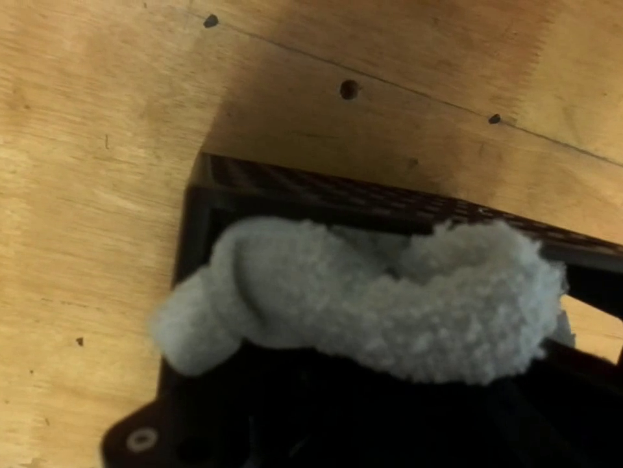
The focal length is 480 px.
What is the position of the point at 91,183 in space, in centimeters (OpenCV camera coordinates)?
(-10.2, -2.3, 21.4)

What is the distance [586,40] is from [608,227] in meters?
0.102

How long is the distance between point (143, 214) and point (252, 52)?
9.1 centimetres

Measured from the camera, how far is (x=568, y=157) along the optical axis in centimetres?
26.2

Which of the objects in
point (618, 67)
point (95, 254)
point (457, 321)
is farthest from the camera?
point (618, 67)

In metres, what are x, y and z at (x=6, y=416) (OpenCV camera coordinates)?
(-0.153, 0.092, 0.230)

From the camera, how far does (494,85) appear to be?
0.244m

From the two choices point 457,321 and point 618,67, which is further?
point 618,67

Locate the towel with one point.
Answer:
(357, 314)

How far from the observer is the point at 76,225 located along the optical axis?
21.7cm

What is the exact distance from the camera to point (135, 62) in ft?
0.679

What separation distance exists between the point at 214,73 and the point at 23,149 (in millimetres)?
92

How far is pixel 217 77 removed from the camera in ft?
0.707

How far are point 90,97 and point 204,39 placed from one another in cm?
5.7

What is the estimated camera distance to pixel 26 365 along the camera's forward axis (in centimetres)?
22.6

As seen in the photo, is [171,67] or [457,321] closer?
[457,321]

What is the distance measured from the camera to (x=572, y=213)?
0.891 feet

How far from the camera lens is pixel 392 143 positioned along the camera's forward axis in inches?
9.46
